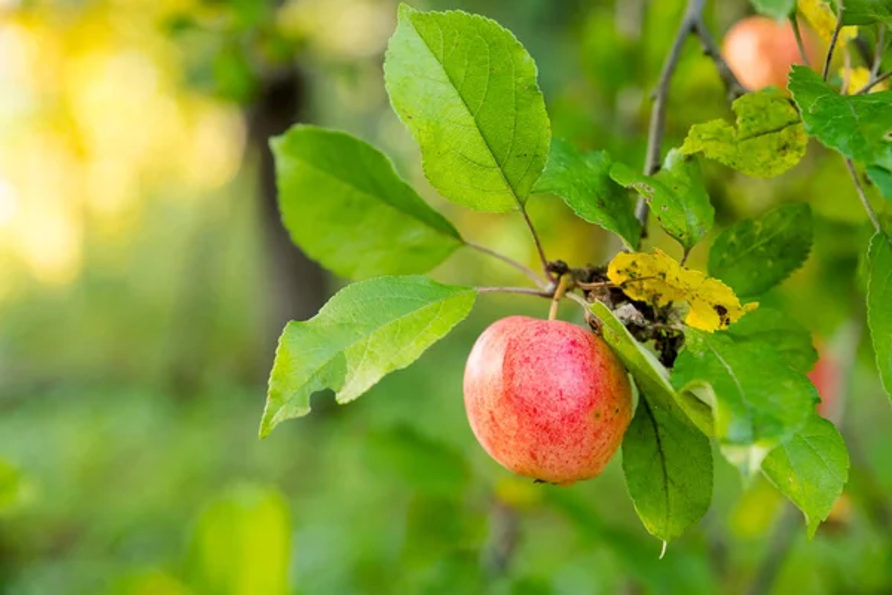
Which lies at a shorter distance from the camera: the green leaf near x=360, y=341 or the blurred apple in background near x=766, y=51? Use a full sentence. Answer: Of the green leaf near x=360, y=341 and the blurred apple in background near x=766, y=51, nearest the camera position is the green leaf.
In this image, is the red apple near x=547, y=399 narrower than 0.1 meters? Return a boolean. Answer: true
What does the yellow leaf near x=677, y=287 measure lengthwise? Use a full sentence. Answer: Lengthwise, the yellow leaf near x=677, y=287 comes in at around 0.055 meters.
